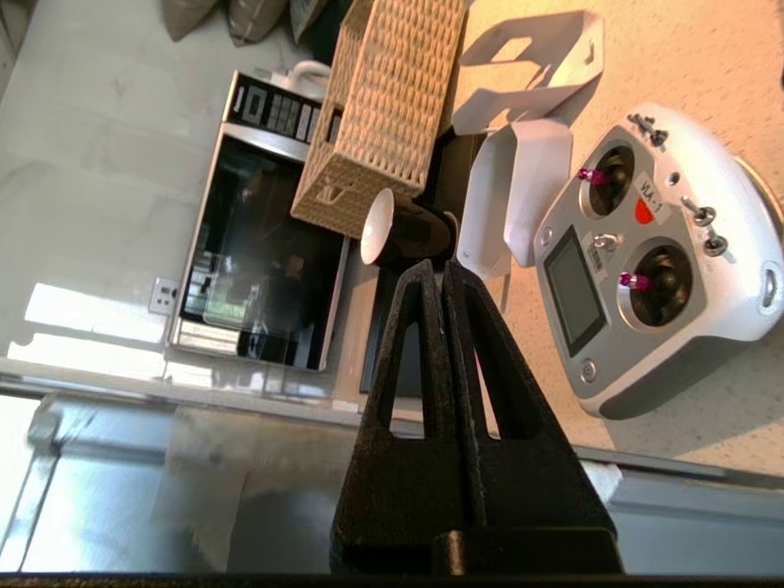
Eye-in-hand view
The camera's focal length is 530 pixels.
What's the minimum gripper opening that fits around the remote controller near (655, 262)? 148 mm.
Along the viewing direction, how far away is the wicker basket near (385, 115)? 720 mm.
Calculate the distance from the black cup near (405, 233) to the microwave near (262, 262). 453 mm.
